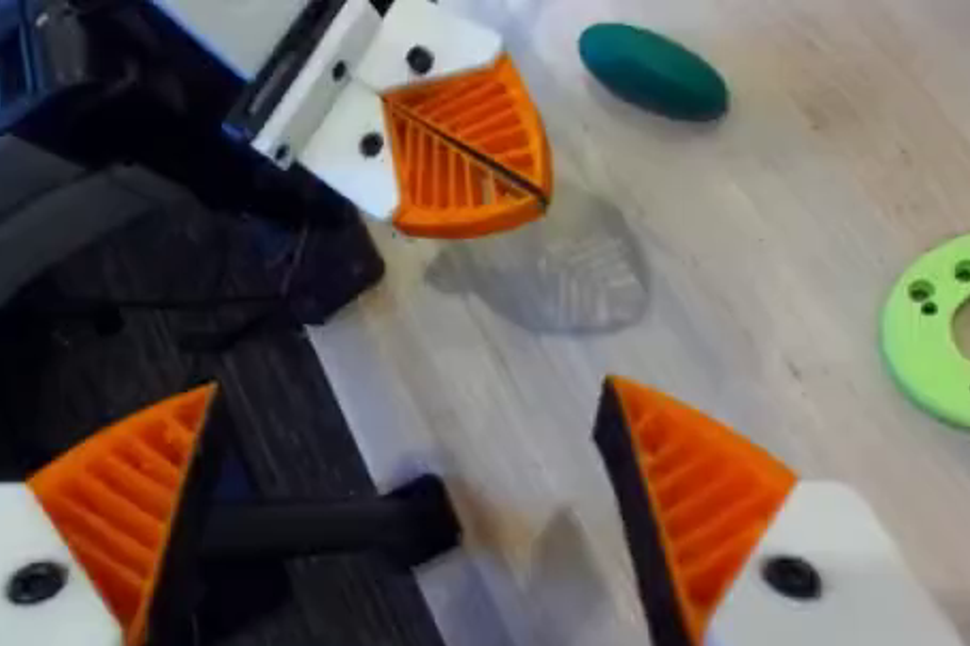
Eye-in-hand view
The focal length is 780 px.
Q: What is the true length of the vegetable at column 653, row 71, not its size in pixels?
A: ~4 in
